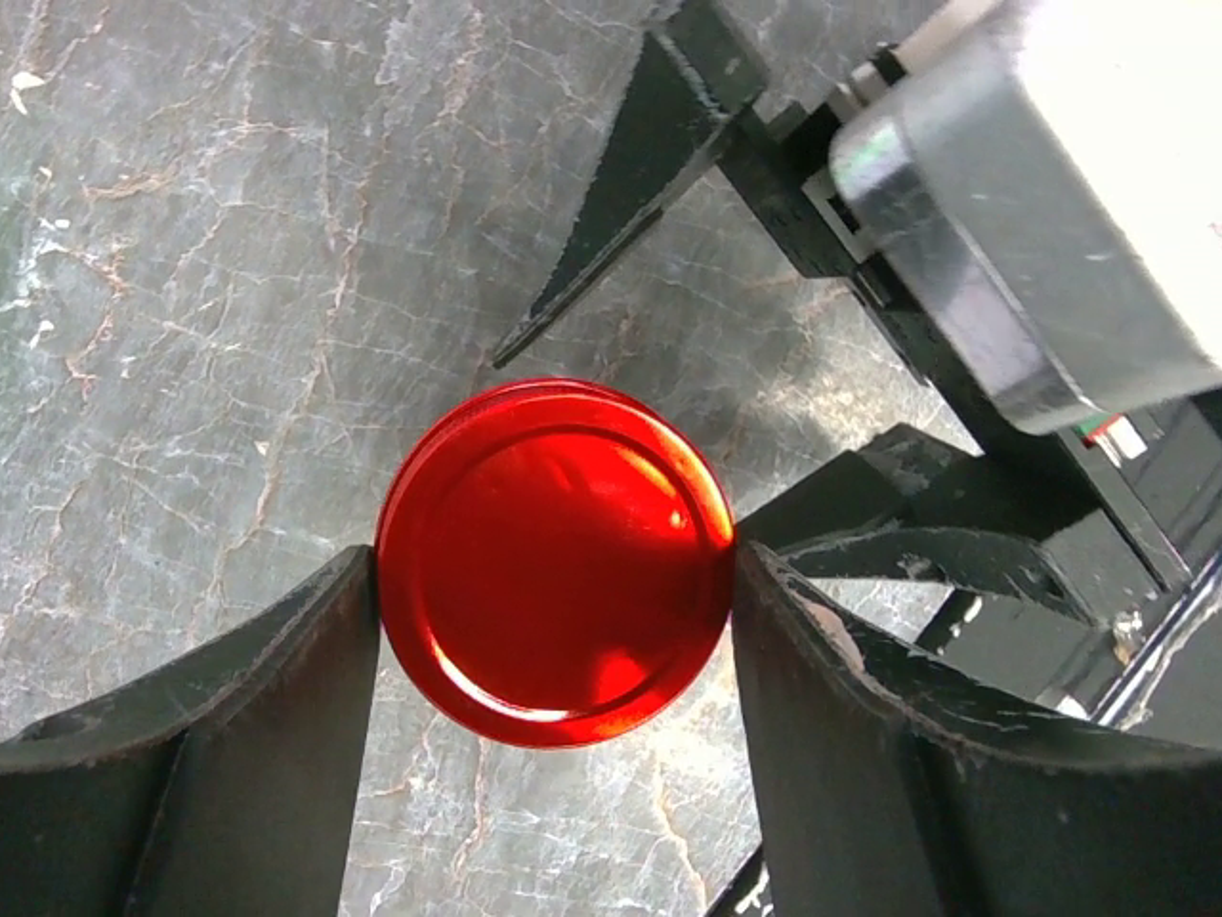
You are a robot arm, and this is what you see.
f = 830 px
**7.5 cm wide hole, the red lid pass or not
(a) No
(b) Yes**
b

